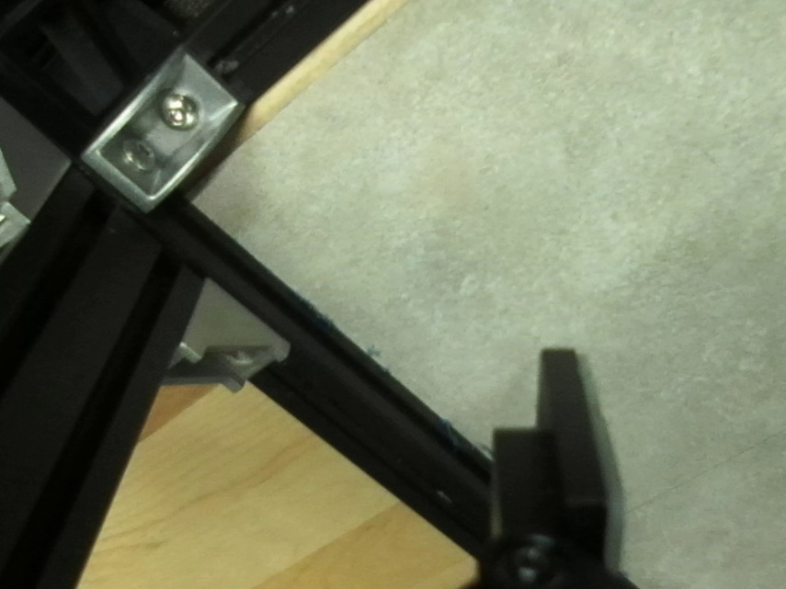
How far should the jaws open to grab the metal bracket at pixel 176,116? My estimate is 2.1 cm.
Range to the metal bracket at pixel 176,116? 23.0 cm, roughly.
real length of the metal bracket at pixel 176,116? Roughly 3.4 cm at its longest.
